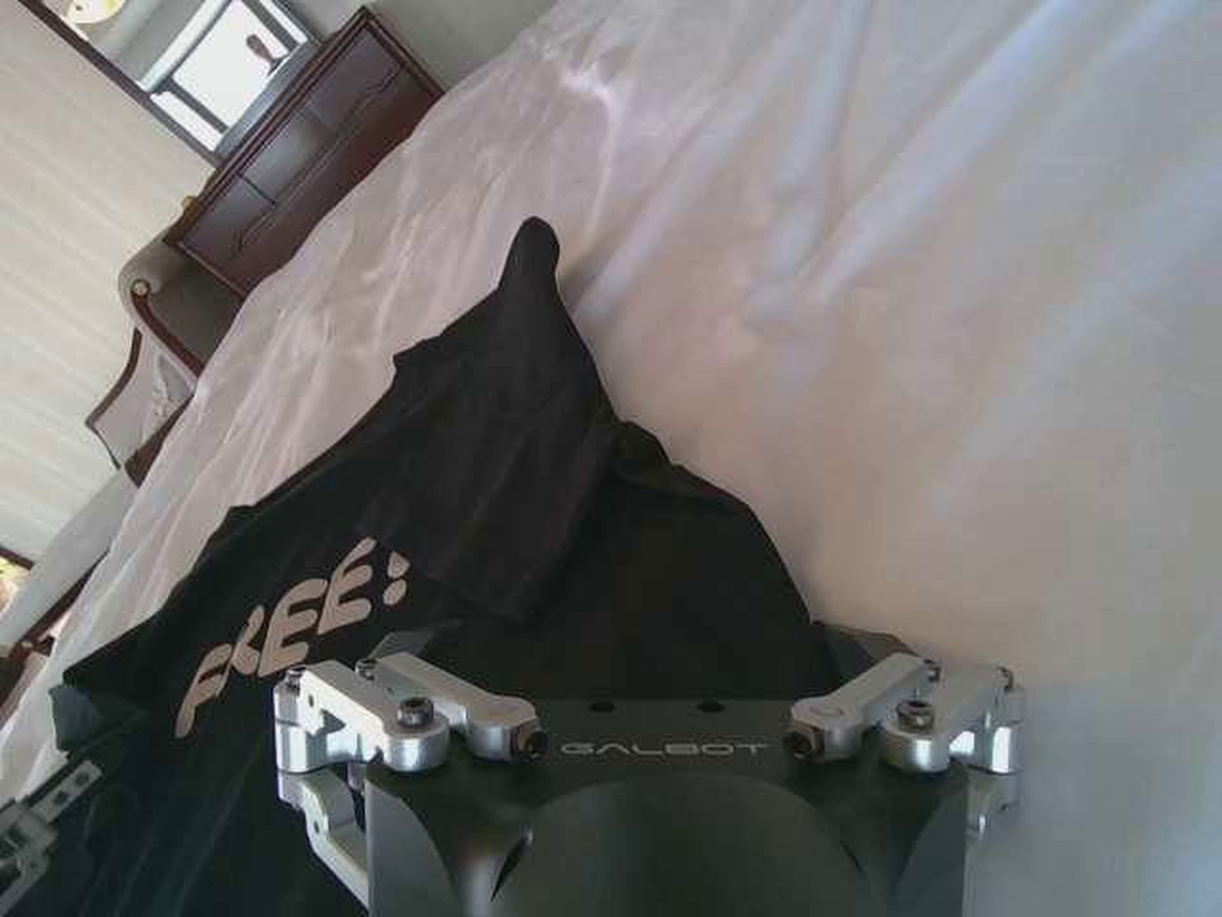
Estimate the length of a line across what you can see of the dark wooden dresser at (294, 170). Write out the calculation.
True size ≈ 108.9 cm
Edges: (208, 268), (403, 47)
Size in pixels = √((403 − 208)² + (268 − 47)²) = 295 px
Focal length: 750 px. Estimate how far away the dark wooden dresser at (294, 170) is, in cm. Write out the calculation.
Distance from the camera = focal length × true size / size in pixels = 750 × 108.9 / 295 = 276.9 cm
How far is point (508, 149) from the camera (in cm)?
74.9
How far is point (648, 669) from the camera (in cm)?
22.3
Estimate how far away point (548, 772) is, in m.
0.11
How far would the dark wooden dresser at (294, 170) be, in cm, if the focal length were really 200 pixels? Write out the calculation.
Distance from the camera = focal length × true size / size in pixels = 200 × 108.9 / 295 = 73.8 cm
